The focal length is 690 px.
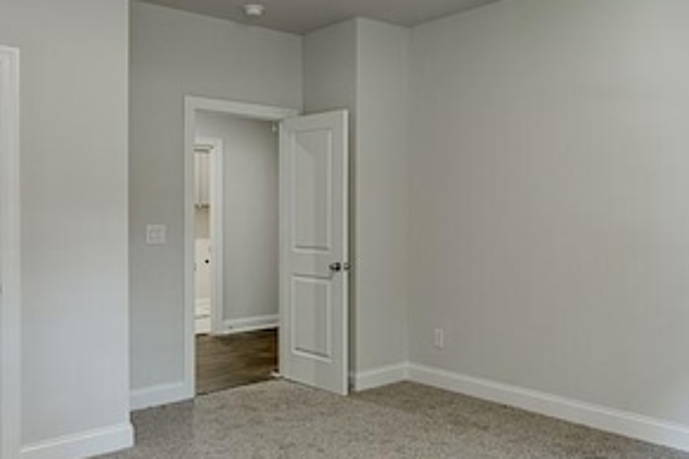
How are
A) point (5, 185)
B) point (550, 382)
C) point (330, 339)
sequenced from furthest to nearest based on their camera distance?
point (330, 339)
point (550, 382)
point (5, 185)

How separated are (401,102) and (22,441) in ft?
10.7

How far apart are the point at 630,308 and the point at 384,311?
6.28 feet

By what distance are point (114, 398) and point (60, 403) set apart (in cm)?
28

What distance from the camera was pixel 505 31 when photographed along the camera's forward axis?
449cm

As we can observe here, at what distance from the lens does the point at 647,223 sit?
3.71 metres

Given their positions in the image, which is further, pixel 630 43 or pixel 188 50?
pixel 188 50

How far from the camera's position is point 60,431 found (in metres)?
3.78

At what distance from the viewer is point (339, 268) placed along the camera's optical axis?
16.3 feet

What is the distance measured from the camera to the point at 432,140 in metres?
5.07

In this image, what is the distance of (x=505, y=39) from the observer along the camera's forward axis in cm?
450

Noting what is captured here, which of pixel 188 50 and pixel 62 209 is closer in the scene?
pixel 62 209

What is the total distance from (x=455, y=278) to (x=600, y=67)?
1.78m

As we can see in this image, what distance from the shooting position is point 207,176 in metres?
7.97

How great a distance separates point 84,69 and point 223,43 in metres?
1.49

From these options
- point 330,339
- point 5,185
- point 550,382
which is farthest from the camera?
point 330,339

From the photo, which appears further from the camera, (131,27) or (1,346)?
(131,27)

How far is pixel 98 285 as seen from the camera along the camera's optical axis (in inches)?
153

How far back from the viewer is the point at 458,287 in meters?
4.89

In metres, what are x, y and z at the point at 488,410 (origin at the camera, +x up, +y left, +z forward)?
(-1.17, -0.95, 4.44)

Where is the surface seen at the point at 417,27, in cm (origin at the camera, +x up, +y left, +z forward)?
(153, -57, 515)

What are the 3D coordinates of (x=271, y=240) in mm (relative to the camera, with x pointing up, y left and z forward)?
(-110, 799, 8084)

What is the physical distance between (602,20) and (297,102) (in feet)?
8.13
